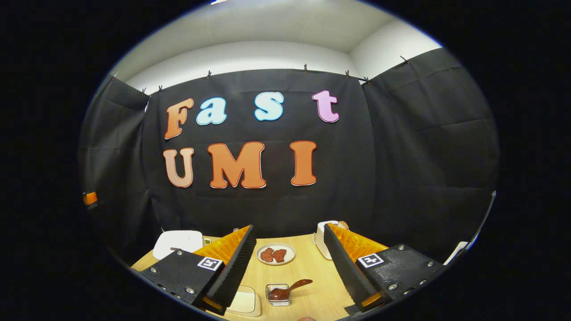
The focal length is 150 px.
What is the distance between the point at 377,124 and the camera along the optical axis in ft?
2.822

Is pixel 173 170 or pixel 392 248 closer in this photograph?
pixel 392 248

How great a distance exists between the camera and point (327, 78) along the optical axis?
898mm

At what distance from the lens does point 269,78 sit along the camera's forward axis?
84.6cm

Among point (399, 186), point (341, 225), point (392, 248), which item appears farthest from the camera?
point (399, 186)

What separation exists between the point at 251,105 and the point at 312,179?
2.172 ft

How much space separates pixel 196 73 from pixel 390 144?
1.602m

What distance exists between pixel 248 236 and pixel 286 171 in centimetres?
75.3

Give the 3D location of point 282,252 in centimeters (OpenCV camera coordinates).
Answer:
(-3.0, 51.9, 60.0)

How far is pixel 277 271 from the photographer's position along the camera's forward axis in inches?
17.72

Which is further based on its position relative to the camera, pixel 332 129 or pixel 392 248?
pixel 332 129

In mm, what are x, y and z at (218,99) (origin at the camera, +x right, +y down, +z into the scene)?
(-477, -497, 803)

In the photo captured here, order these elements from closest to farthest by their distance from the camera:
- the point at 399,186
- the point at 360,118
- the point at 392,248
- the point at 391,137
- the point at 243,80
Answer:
the point at 392,248 < the point at 399,186 < the point at 391,137 < the point at 243,80 < the point at 360,118

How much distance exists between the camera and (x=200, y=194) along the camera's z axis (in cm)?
80.1

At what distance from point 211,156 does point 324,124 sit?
0.774 meters

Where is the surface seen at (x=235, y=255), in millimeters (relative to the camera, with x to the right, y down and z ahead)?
(-39, 77, 80)

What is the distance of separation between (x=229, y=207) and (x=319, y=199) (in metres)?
0.592

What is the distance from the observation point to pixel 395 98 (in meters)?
0.664

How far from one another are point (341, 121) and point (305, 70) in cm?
53.5

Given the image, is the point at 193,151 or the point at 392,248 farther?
the point at 193,151

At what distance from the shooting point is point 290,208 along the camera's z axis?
876mm

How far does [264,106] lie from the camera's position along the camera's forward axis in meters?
0.841

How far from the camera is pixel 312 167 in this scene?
88.9 cm
